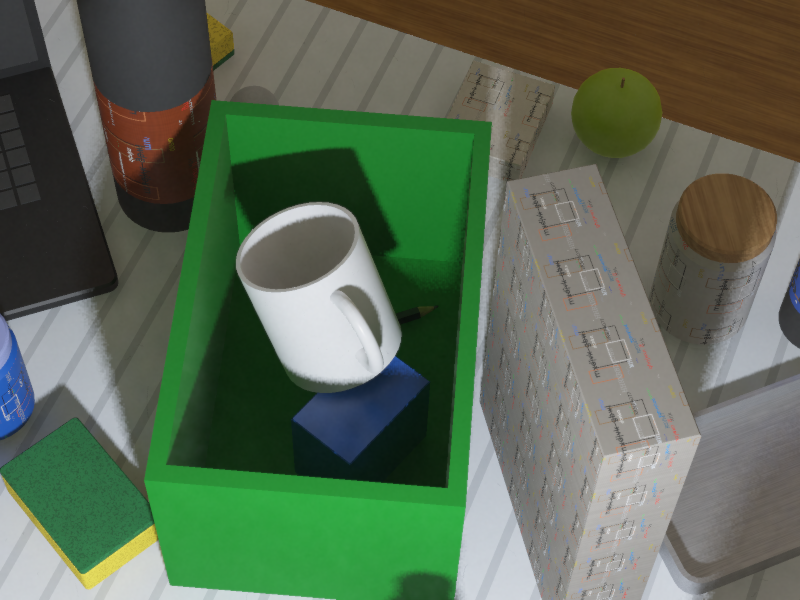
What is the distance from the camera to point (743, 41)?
7.706ft

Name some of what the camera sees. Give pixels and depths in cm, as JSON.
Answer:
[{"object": "box", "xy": [508, 112], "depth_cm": 140.2}]

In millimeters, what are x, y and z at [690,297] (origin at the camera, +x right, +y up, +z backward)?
(214, 2, -1266)

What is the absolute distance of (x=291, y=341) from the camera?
1161 mm

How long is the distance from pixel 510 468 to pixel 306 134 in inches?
11.00

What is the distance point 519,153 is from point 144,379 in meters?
0.350

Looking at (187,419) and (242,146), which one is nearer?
(187,419)

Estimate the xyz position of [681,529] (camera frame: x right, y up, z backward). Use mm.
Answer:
(203, -165, -1236)

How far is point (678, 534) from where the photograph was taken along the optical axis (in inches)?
48.59

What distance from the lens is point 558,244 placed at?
1026 mm

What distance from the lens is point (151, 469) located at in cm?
106.9

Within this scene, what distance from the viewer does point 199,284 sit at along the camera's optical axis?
1153mm

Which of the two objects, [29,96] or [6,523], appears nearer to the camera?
[6,523]

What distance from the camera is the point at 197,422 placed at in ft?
3.927

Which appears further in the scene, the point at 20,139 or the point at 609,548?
the point at 20,139

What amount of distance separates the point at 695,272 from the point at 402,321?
0.747 feet

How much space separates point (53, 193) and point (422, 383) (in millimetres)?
367

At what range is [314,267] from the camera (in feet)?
4.011
